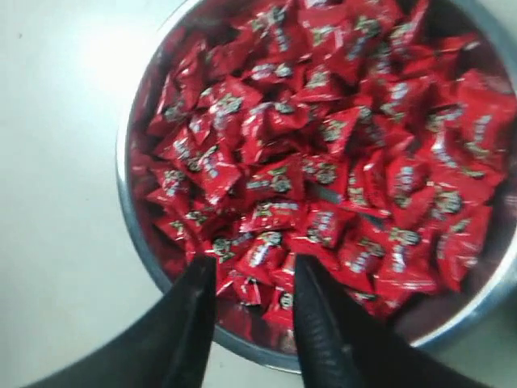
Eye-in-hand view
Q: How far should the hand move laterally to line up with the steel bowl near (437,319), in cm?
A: 8.6cm right
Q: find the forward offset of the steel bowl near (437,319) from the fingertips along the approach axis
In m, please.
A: 0.052m
